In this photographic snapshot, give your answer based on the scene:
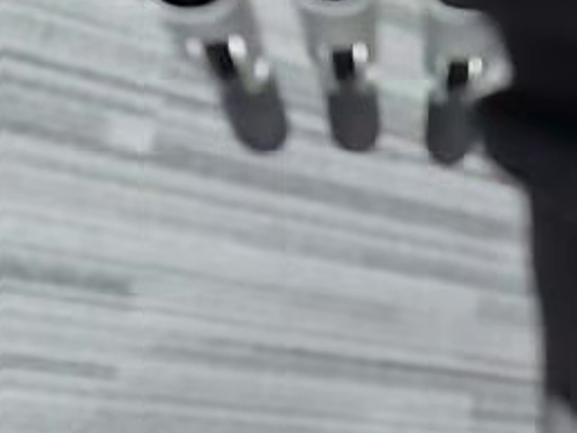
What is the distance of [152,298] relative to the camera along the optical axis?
61.5 centimetres

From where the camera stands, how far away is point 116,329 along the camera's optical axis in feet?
1.98

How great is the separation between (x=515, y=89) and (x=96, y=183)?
1.972 ft

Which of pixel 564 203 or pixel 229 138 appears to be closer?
pixel 564 203

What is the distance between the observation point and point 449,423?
2.052 ft

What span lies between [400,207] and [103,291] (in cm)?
27.8

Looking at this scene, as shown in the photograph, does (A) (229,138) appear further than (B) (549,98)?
Yes

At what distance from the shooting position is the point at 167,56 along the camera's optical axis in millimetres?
670

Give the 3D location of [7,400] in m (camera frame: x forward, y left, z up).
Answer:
(0.582, 0.213, -0.146)

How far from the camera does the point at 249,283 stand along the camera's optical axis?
630mm

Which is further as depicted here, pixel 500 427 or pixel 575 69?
pixel 500 427

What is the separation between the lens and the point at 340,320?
63.3 cm

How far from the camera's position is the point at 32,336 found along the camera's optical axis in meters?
0.59

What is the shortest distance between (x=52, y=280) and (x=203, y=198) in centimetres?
13.8

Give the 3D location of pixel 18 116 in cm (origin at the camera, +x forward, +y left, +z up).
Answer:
(63.5, 21.5, 8.0)

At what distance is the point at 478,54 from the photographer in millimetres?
122

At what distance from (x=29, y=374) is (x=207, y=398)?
135 millimetres

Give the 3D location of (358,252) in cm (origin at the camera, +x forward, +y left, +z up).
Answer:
(65.2, -6.7, -3.3)

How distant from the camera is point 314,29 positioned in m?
0.17

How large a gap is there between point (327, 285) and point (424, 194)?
0.457 feet

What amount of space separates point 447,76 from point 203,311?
50.6 cm
